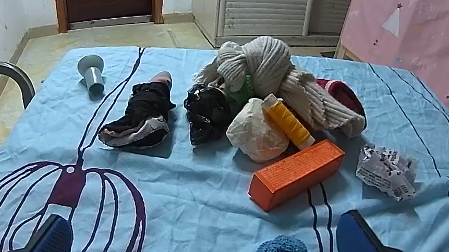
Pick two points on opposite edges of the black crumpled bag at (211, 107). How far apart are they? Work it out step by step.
True size ≈ 5.3 cm
Endpoints: (207, 85), (217, 140)
Size in the image = √((217 - 207)² + (140 - 85)²) = 56 px
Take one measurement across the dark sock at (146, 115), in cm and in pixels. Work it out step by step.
True size ≈ 4.8 cm
Endpoints: (127, 101), (168, 133)
Size in the image = √((168 - 127)² + (133 - 101)²) = 52 px
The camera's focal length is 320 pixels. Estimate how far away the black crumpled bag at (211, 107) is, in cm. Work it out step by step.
Depth = focal length · true size / size in the image = 320 · 5.3 / 56 = 30.3 cm
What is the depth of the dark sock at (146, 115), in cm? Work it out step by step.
Depth = focal length · true size / size in the image = 320 · 4.8 / 52 = 29.5 cm
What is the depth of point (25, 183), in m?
0.24
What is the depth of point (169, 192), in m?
0.25
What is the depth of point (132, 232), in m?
0.21
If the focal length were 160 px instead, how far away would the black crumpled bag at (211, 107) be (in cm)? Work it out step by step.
Depth = focal length · true size / size in the image = 160 · 5.3 / 56 = 15.1 cm
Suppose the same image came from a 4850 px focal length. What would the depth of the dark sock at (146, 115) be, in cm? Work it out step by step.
Depth = focal length · true size / size in the image = 4850 · 4.8 / 52 = 447.7 cm
